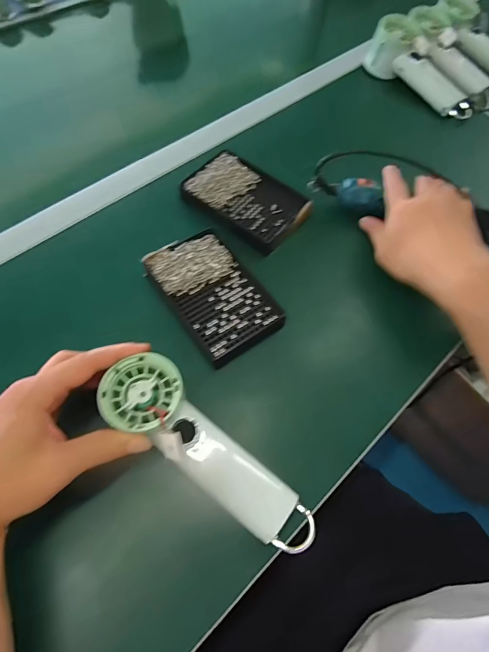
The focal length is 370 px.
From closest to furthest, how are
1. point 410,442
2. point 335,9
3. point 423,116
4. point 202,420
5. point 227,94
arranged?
point 202,420
point 423,116
point 410,442
point 335,9
point 227,94

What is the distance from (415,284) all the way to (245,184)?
0.23 metres

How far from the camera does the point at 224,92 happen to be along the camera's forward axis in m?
1.36

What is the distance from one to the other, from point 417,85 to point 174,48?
1046 millimetres

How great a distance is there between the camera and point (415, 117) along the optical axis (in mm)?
613

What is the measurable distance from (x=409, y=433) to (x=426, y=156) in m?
0.67

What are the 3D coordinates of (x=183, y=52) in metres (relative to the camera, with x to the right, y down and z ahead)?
(-0.214, -0.958, 1.307)

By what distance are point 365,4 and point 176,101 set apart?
691 mm

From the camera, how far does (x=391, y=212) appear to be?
0.39 m

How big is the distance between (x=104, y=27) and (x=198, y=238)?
110.9cm

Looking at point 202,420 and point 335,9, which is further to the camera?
point 335,9

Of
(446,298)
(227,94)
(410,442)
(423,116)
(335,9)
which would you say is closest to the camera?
(446,298)

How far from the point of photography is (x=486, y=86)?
0.57m

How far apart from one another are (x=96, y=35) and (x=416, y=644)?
148.0cm

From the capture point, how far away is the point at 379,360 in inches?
20.63

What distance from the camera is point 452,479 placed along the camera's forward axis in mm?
925

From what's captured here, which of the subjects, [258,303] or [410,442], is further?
[410,442]

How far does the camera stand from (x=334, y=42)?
1.16 meters

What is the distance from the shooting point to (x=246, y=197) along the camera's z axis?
0.45m

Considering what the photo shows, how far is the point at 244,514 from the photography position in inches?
10.84

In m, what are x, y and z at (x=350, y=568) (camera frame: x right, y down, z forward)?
(0.141, 0.324, 0.497)

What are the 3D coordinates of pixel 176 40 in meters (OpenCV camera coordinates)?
(-0.233, -0.978, 1.275)

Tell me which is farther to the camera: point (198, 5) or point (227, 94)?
point (227, 94)
